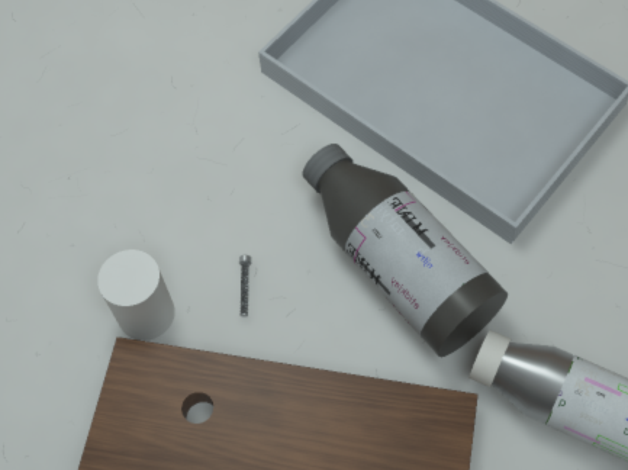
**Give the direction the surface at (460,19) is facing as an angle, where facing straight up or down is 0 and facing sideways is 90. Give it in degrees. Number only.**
0

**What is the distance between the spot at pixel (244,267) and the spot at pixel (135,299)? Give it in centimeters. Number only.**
8.2

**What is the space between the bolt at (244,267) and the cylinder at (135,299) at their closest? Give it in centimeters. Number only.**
3.9

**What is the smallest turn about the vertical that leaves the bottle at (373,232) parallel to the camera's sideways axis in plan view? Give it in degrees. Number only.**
52

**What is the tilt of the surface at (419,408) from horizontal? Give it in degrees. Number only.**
0

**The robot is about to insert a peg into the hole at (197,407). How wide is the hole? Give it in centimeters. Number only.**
1.8

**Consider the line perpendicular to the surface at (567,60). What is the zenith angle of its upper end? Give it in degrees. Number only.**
88

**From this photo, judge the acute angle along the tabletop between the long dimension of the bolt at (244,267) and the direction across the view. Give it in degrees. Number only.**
89

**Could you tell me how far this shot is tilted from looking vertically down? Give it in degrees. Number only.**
27

